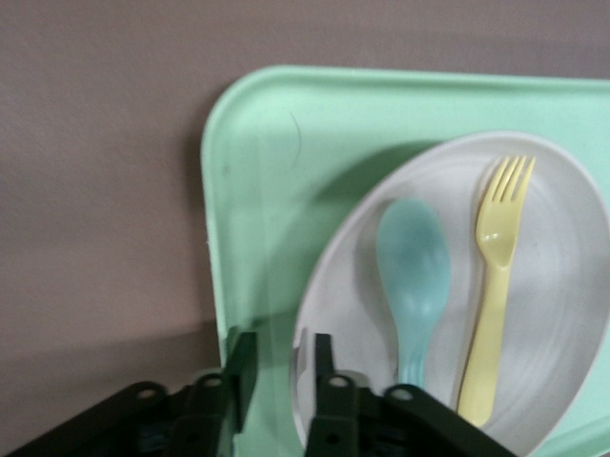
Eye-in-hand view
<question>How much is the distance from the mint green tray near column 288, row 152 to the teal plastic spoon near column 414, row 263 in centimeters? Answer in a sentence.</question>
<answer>I'd say 7.3 centimetres.</answer>
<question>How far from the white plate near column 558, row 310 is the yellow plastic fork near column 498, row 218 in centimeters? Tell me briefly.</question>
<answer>roughly 8.2 centimetres</answer>
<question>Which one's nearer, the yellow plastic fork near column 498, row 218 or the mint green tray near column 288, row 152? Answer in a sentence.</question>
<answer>It looks like the mint green tray is nearer.</answer>
